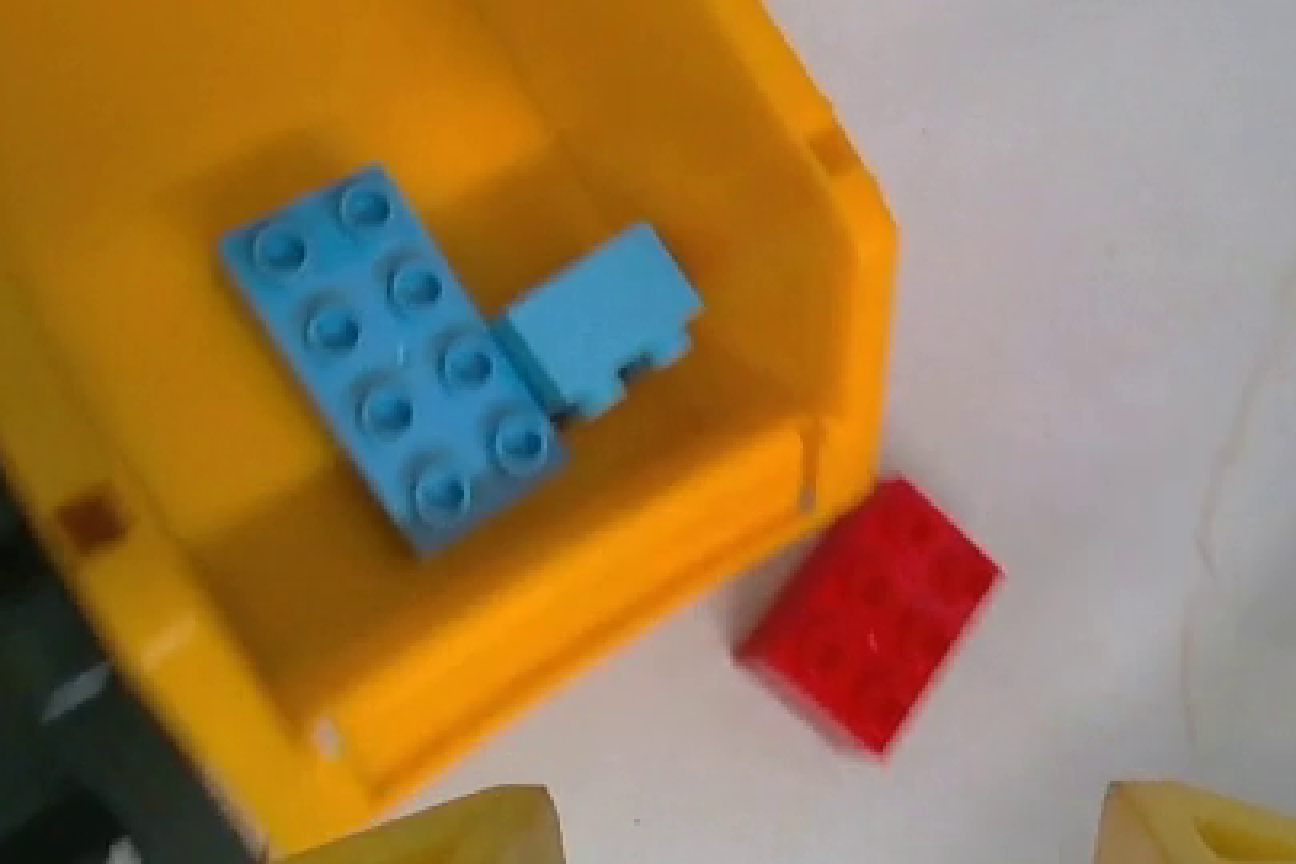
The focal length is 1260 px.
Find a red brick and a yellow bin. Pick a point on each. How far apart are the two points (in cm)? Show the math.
Red brick: pixel (872, 609), depth ≈ 24.8 cm
Yellow bin: pixel (712, 94), depth ≈ 20.5 cm
Gap across the image ≈ 9.6 cm
Depth gap = 24.8 - 20.5 = 4.3 cm
Total distance = √(gap across the image² + depth gap²) = √(9.6² + 4.3²) = 10.5 cm
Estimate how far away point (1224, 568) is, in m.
0.31
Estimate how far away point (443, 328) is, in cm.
21.9
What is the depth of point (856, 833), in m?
0.26
